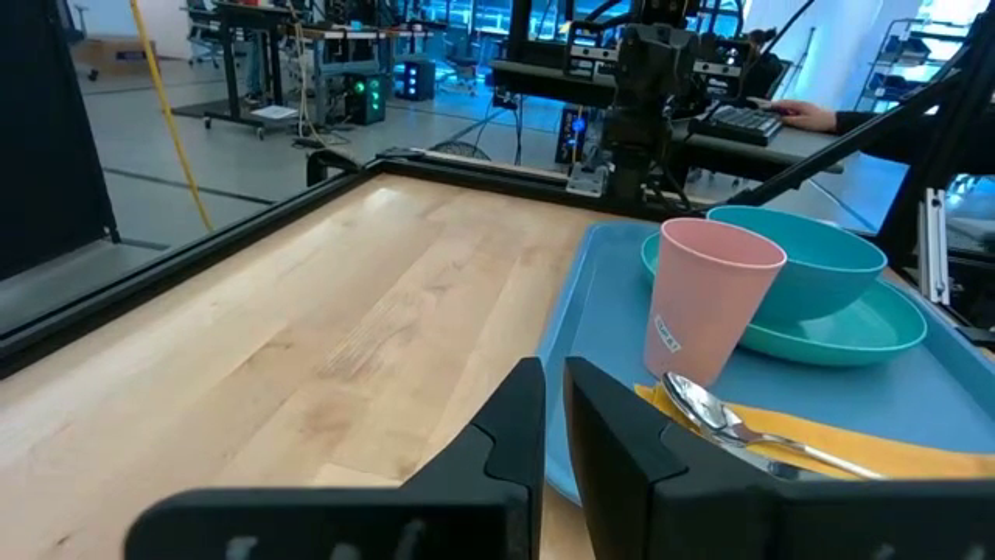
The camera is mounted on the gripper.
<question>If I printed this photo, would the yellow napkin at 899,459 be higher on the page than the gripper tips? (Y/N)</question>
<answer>N.</answer>
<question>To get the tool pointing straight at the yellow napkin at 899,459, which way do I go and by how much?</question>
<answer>To face the yellow napkin head-on, the hand should translate 0.243 metres to the right and 0.157 metres down.</answer>
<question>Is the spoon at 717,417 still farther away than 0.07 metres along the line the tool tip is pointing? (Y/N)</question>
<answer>Y.</answer>
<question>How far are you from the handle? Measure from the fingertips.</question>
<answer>The handle is located 0.290 metres from the end effector's fingertips.</answer>
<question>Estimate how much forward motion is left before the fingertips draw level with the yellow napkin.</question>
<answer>The axial distance from the jaws to the yellow napkin is 0.165 metres.</answer>
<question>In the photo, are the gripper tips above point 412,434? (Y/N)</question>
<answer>Y.</answer>
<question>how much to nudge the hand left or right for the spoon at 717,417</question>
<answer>Lining my fingers up with the spoon at 717,417 takes a sideways move of 0.128 metres to the right.</answer>
